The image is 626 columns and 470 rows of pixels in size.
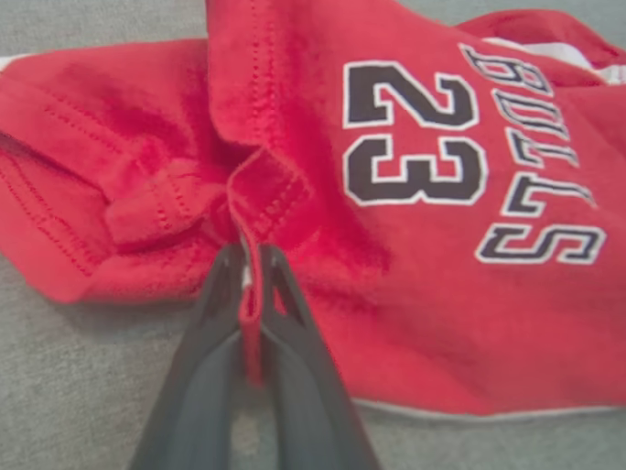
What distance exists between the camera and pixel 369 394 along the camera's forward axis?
0.383ft

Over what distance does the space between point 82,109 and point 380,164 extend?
91mm

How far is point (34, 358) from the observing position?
0.361 ft

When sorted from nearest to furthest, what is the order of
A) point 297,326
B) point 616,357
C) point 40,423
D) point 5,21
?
point 297,326
point 40,423
point 616,357
point 5,21

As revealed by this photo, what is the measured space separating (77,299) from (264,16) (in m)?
0.09

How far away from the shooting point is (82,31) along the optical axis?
178mm

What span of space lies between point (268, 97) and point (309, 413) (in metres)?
0.08

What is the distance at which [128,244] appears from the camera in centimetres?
11.2

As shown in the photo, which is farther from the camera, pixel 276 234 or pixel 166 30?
pixel 166 30

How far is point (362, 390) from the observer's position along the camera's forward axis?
0.12 metres

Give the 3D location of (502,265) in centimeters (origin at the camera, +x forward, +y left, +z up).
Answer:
(11.1, -4.4, -0.7)

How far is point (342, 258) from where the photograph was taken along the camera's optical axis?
0.373 ft

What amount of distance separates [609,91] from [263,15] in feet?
0.36

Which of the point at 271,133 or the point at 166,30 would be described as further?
the point at 166,30

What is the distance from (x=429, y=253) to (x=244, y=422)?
63mm

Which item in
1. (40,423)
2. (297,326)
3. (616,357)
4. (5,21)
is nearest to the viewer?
(297,326)

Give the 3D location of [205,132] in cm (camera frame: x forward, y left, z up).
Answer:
(12.9, 3.2, 3.0)

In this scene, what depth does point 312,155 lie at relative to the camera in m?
0.12

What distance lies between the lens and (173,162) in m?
0.13

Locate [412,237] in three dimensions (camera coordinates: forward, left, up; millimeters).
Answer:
(107, -23, -1)

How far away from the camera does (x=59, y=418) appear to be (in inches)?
4.14

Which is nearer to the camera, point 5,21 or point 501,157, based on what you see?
point 501,157

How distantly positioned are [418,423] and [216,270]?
75 mm
